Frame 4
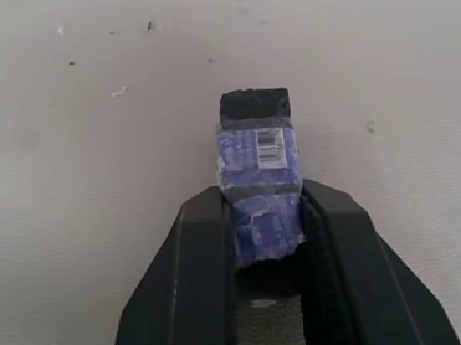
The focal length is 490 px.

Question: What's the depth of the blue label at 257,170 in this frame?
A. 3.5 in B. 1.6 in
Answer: A. 3.5 in

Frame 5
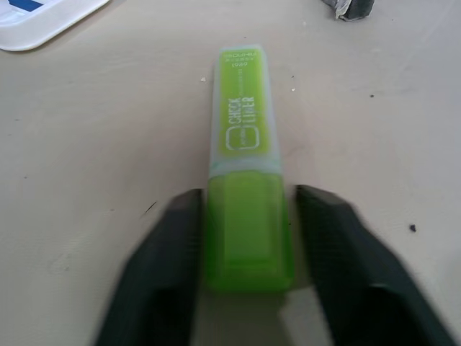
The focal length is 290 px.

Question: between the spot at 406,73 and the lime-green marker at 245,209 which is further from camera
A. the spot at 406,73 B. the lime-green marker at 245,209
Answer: A. the spot at 406,73

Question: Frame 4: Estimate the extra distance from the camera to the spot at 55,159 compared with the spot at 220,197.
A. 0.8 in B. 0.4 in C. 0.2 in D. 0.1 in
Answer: A. 0.8 in

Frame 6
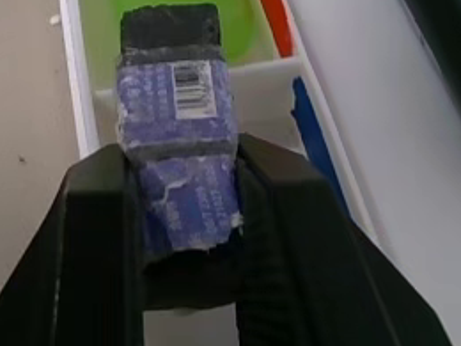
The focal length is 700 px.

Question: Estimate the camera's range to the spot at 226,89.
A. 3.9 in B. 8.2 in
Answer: A. 3.9 in

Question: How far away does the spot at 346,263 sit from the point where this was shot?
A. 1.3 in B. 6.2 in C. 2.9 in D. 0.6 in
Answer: C. 2.9 in

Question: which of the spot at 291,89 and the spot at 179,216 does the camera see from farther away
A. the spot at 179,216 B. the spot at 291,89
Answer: B. the spot at 291,89

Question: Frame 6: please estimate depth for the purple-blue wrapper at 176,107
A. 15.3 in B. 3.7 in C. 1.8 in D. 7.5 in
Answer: B. 3.7 in

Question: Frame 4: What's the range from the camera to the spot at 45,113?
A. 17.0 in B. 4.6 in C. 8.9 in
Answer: B. 4.6 in

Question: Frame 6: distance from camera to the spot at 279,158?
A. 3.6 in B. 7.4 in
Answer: A. 3.6 in

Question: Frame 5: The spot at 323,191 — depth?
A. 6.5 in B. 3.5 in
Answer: B. 3.5 in

